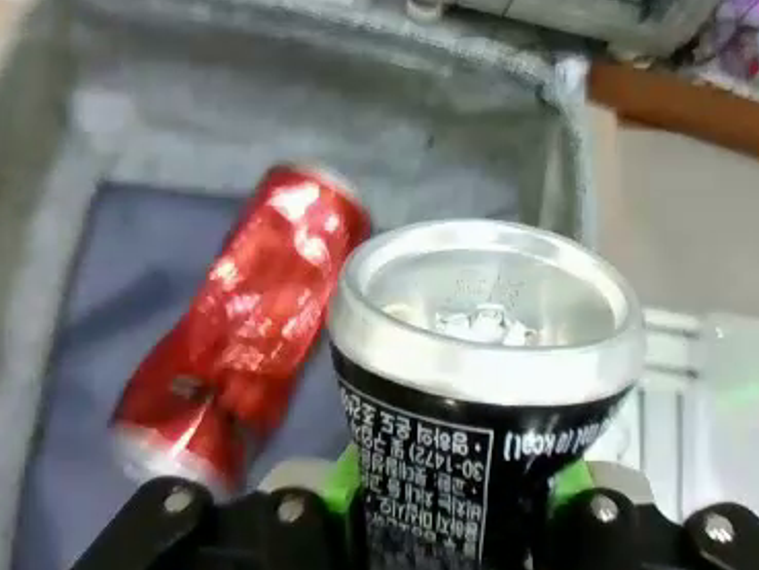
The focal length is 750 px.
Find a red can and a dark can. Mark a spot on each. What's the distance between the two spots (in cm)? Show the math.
Red can: pixel (237, 334), depth ≈ 25.8 cm
Dark can: pixel (482, 396), depth ≈ 9.3 cm
Difference across the image ≈ 7.4 cm
Depth difference = 25.8 − 9.3 = 16.5 cm
Distance = √(difference across the image² + depth difference²) = √(7.4² + 16.5²) = 18.1 cm
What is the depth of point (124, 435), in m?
0.237
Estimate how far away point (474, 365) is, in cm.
9.5
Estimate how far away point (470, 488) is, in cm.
10.2
